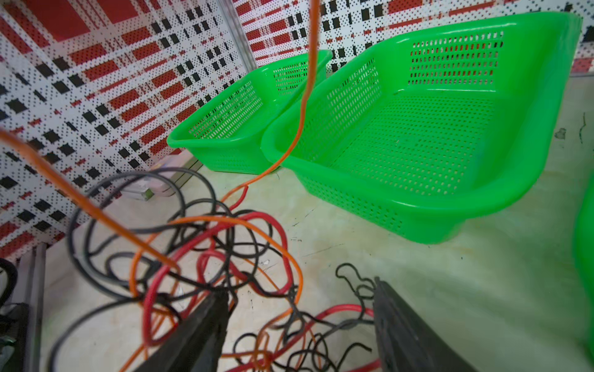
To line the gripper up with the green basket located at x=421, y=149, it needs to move 17.7 centimeters to the right.
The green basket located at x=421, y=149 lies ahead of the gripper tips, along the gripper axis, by 23.1 centimeters.
